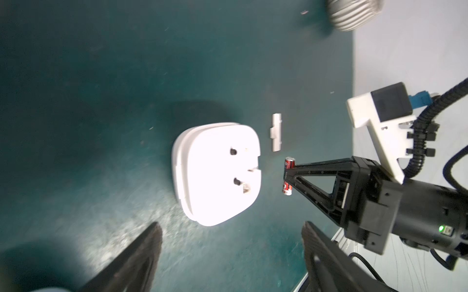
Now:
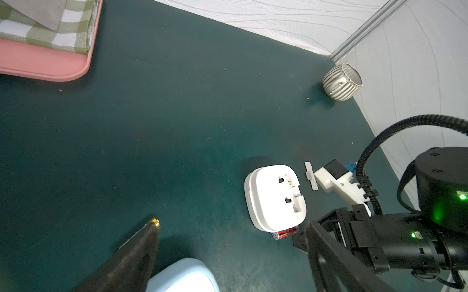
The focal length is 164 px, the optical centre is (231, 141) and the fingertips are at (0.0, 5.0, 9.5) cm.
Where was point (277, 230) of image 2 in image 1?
[210, 225]
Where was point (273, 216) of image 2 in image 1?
[208, 205]
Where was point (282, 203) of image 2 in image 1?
[229, 184]
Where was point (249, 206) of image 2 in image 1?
[175, 187]
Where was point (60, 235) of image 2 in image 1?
out of view
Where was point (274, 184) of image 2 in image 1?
[223, 156]
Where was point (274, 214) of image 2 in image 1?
[209, 203]
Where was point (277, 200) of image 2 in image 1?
[221, 181]
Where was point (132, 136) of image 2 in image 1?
out of view
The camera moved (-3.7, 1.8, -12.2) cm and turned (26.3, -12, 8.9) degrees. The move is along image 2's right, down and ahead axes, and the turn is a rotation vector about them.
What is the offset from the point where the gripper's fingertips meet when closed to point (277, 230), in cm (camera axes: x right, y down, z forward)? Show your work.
In image 1: (210, 225)
Lens distortion: small
Without the rotation = (210, 225) rotated by (-26.3, 12, -8.9) degrees = (271, 363)
Disparity in y = 363 − 230 = 133 px
Pixels from centre = 363 − 141 = 222 px
Depth = (focal length × move down − pixels from centre × move ahead) / disparity = (164 × 1.8 − 222 × (-12.2)) / 133 = (295.2 − (-2708.4)) / 133 = 3003.6 / 133 = 22.6 cm
Right of the camera ≈ 6.3 cm
Down from the camera ≈ 11.5 cm
From the fingertips = (right, down, depth) − fingertips = (6.3, 11.5, 22.6) − (0.0, 5.0, 9.5) = (6.3, 6.5, 13.1) cm
Is that point where the fingertips would close? no
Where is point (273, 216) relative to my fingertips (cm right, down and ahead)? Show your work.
In image 1: (208, 205)
Lens distortion: small
Without the rotation = (208, 205) rotated by (-26.3, 12, -8.9) degrees = (262, 322)
Disparity in y = 322 − 216 = 106 px
Pixels from centre = 322 − 141 = 181 px
Depth = (focal length × move down − pixels from centre × move ahead) / disparity = (164 × 1.8 − 181 × (-12.2)) / 106 = (295.2 − (-2208.2)) / 106 = 2503.4 / 106 = 23.6 cm
Right of the camera ≈ 6.1 cm
Down from the camera ≈ 10.1 cm
From the fingertips = (right, down, depth) − fingertips = (6.1, 10.1, 23.6) − (0.0, 5.0, 9.5) = (6.1, 5.1, 14.1) cm
Is that point where the fingertips would close? no
